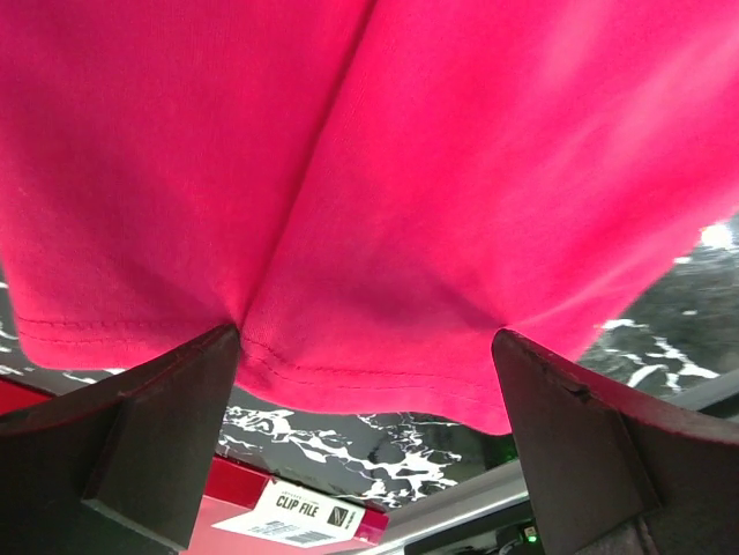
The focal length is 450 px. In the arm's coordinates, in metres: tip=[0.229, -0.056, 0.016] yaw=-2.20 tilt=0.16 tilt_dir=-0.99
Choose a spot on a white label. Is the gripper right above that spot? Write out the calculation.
White label: at (291, 515)
Going straight down, the gripper lands at: (365, 337)
Gap right in the image ≈ -0.040 m
Gap up in the image ≈ -0.143 m
Image right, in the arm's axes = (cos(yaw), sin(yaw)) = (cos(-2.20), sin(-2.20)) = (-0.589, -0.808)
Image up, in the arm's axes = (-sin(yaw), cos(yaw)) = (0.808, -0.589)
Move = gap right · image right + gap up · image up = -0.040 · (-0.589, -0.808) + (-0.143) · (0.808, -0.589) = (-0.092, 0.117) m
New position = tip + move = (0.229, -0.056) + (-0.092, 0.117) = (0.137, 0.061) m
Distance to move = √((-0.092)² + 0.117²) = 0.149 m
Lined up (within 0.02 m)? 0.149 ≥ 0.02, so no
